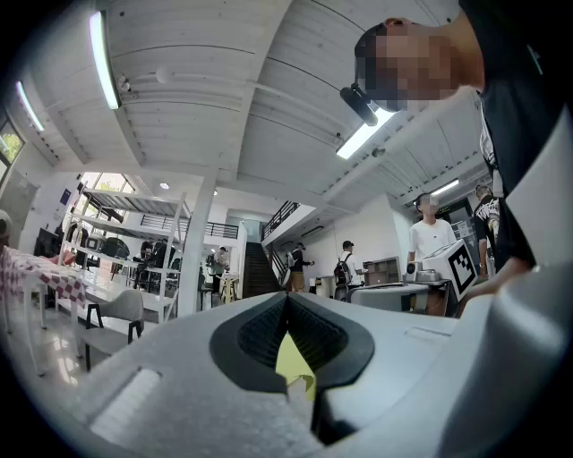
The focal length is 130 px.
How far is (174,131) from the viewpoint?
1.335 meters

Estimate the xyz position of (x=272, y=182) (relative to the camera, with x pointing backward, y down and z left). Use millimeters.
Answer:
(-2565, -900, 263)

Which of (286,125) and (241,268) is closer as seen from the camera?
(286,125)

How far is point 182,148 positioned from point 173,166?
1.385 ft

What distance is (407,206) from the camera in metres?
3.127

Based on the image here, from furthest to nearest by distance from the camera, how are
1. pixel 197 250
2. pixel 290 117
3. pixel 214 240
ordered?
pixel 214 240 > pixel 197 250 > pixel 290 117

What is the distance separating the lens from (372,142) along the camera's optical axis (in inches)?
62.42

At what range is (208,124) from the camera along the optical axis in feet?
4.502

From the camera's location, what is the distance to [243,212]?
7.269 m

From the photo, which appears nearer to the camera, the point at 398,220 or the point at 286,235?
the point at 398,220

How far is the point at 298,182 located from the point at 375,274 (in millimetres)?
2626

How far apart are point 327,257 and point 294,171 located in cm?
292.4

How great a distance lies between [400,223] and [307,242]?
3.298 m

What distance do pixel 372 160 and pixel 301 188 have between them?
1449 mm

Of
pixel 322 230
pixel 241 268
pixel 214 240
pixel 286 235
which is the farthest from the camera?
pixel 214 240

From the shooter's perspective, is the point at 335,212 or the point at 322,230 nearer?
the point at 335,212

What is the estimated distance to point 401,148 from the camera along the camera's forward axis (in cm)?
155.6

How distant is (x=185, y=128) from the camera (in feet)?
4.414

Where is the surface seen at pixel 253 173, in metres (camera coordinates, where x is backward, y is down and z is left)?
(-2.344, -1.007, 0.591)

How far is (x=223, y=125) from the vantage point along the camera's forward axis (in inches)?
56.08

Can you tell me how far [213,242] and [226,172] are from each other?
5341mm

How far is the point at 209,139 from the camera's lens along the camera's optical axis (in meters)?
1.589

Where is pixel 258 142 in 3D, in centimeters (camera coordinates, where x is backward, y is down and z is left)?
(-173.2, -122.5, 39.8)
